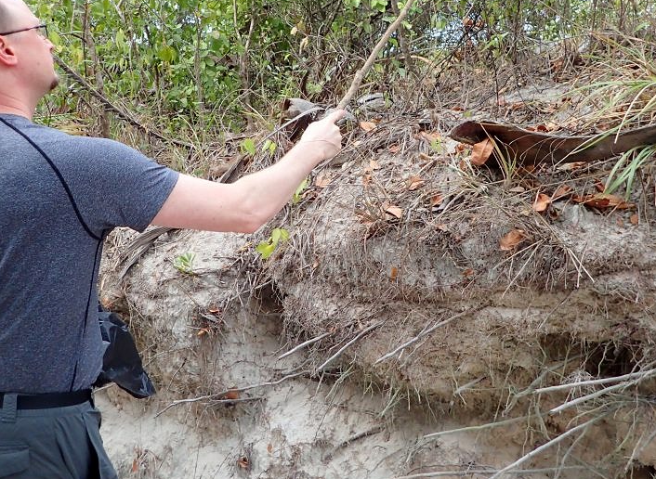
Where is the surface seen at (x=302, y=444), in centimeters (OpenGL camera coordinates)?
(-13, -105, -348)

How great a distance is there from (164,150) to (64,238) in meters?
2.94

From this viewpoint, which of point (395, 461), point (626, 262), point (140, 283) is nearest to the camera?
point (626, 262)

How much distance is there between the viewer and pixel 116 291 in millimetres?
3939

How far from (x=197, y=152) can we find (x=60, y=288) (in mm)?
2731

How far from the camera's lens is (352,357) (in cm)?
332

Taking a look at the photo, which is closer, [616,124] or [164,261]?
[616,124]

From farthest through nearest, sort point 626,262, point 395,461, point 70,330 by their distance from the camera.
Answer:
point 395,461, point 626,262, point 70,330

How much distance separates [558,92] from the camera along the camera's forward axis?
139 inches

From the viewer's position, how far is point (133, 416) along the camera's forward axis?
4.08 meters

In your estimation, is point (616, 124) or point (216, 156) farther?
point (216, 156)

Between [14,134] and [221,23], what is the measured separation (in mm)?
3560

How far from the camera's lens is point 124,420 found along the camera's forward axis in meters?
4.09

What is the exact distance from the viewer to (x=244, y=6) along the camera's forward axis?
4967mm

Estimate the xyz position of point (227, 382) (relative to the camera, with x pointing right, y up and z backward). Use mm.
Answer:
(-560, -794, -3732)

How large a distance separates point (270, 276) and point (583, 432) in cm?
168

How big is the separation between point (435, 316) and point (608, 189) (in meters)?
0.90

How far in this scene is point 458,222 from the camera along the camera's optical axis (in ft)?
9.71

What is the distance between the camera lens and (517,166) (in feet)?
9.79

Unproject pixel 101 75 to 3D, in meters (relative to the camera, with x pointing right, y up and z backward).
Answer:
(-1.62, 1.18, -4.73)

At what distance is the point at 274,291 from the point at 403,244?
37.8 inches

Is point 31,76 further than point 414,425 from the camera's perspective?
No

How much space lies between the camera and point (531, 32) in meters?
4.09
